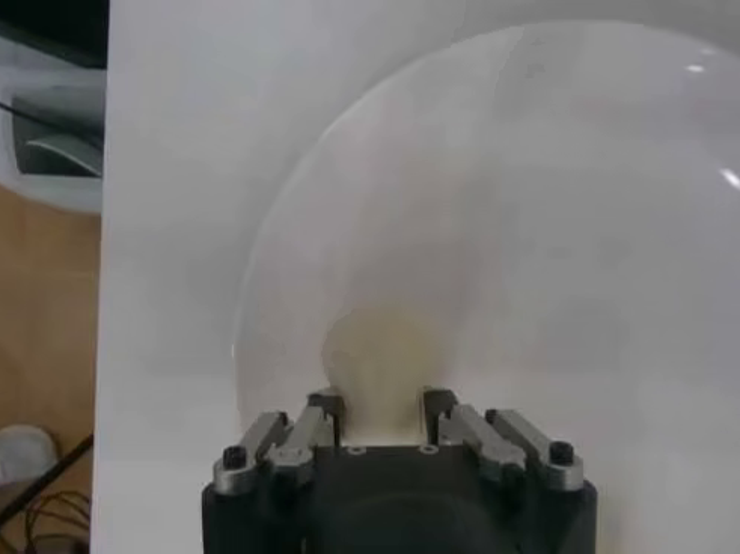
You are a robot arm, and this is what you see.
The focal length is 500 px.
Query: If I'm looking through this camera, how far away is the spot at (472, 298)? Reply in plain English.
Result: Approximately 25.0 cm.
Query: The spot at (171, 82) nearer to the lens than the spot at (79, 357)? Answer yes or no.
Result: Yes.
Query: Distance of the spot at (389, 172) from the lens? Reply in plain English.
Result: Depth: 23.9 cm.
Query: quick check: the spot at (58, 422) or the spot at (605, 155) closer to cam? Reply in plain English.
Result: The spot at (605, 155), I think.
